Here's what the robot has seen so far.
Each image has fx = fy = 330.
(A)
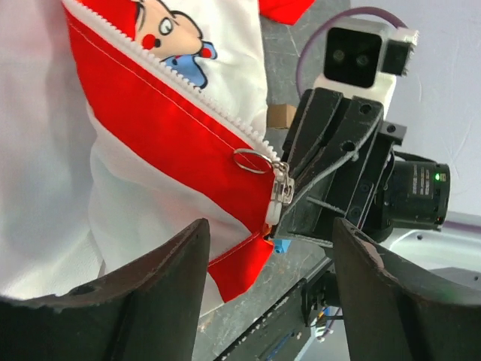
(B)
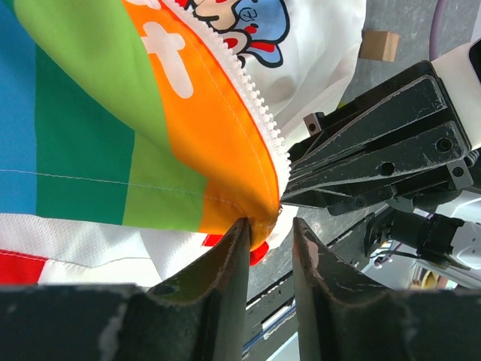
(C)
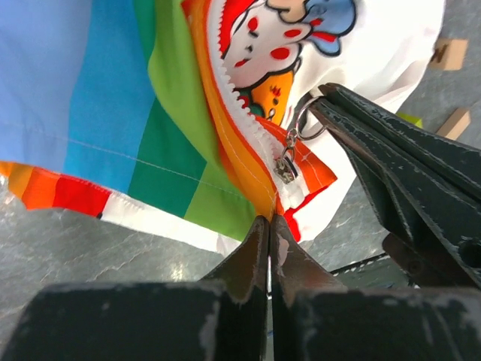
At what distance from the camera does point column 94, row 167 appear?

181 mm

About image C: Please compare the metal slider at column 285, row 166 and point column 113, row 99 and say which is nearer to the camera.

the metal slider at column 285, row 166

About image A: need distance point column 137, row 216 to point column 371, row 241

135 mm

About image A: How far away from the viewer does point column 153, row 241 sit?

191 mm

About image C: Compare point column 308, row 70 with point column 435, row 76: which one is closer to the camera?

point column 308, row 70

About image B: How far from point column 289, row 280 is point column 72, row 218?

289 mm

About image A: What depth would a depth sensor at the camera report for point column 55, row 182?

209 mm

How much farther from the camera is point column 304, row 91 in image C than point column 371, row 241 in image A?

139 mm

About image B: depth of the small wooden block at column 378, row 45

338 mm

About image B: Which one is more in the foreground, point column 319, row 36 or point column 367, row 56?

point column 319, row 36

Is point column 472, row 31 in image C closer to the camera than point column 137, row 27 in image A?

nope

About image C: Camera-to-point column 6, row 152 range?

171 mm

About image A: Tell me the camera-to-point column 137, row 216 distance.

193 mm

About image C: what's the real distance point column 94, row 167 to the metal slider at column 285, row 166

105 mm

